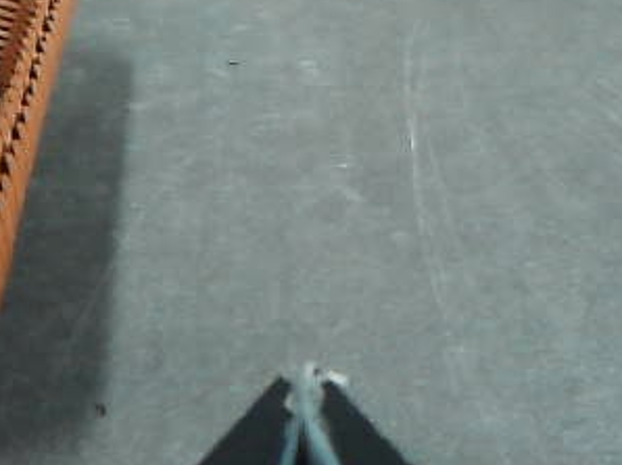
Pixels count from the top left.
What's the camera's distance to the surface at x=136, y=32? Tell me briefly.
Looks like 51.1 cm.

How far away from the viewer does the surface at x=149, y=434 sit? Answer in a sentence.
That's 27.8 cm.

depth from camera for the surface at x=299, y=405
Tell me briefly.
Maybe 11.7 cm.

